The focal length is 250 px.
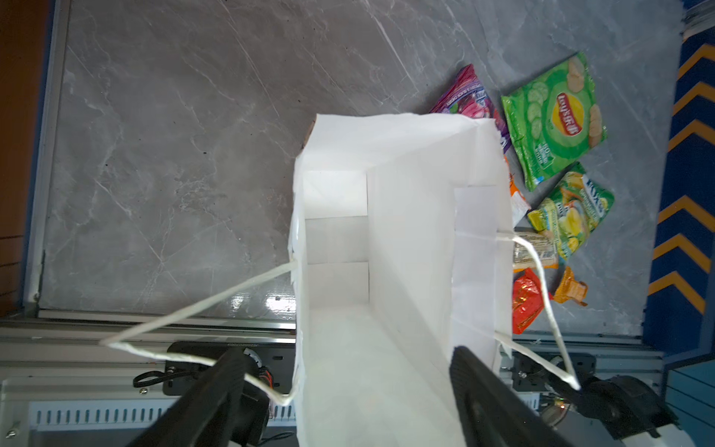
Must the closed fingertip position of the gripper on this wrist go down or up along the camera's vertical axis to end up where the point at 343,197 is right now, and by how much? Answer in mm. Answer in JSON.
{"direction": "up", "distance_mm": 83}

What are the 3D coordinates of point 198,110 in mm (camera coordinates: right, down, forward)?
(-217, -146, 361)

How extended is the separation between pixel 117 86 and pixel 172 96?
0.07 m

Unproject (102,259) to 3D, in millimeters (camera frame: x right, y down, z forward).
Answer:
(-339, 52, 344)

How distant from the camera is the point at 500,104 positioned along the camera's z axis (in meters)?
0.47

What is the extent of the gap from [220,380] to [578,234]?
0.63 m

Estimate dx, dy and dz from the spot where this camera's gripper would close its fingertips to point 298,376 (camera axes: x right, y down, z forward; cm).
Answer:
(-2.9, 3.6, 5.4)

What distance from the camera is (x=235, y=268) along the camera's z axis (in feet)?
1.25

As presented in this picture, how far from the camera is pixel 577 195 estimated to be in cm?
47.2

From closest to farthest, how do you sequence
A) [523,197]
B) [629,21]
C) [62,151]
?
[62,151] → [523,197] → [629,21]

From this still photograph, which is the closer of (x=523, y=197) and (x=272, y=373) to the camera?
(x=272, y=373)

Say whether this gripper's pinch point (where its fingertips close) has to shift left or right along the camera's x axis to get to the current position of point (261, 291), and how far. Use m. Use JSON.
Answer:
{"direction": "left", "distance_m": 0.135}

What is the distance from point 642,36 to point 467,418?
85.6 cm

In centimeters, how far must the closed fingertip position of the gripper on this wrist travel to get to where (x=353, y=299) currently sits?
32.7

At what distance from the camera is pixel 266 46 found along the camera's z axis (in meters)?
0.38

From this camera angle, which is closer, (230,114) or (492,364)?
(492,364)

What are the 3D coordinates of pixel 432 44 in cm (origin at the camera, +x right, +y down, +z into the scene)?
(14.5, -28.2, 43.3)

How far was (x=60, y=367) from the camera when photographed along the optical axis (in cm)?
33.8

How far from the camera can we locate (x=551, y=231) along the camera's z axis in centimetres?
47.5

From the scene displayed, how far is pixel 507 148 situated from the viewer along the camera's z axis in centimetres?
46.1

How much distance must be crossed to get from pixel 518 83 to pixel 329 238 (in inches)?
17.75

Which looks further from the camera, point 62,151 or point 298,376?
point 62,151

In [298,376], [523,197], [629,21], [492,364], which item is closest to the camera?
[298,376]

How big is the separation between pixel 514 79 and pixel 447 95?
17.0 centimetres

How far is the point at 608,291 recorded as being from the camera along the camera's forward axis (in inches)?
21.29

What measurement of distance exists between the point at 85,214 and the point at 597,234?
90.1 cm

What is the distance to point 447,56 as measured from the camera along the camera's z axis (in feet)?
1.44
